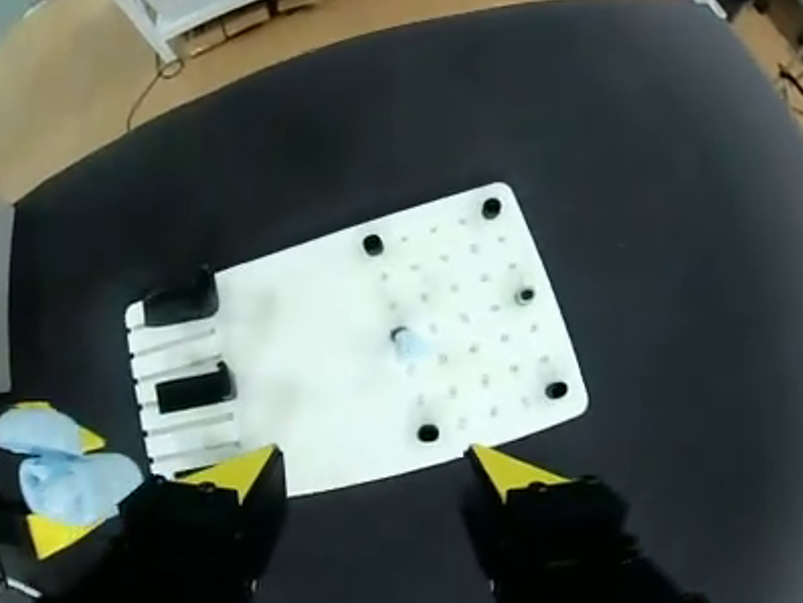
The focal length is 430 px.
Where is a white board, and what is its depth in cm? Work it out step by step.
Location: (482, 367)
Endpoints: (310, 242), (384, 476)
Size in the image = sqrt((384 - 310)^2 + (476 - 242)^2) = 245 px
Real size: about 15.6 cm
Distance = focal length * real size / size in the image = 430 * 15.6 / 245 = 27.4 cm
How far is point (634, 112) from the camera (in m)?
0.28
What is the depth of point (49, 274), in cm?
31.9
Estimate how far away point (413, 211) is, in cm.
27.7
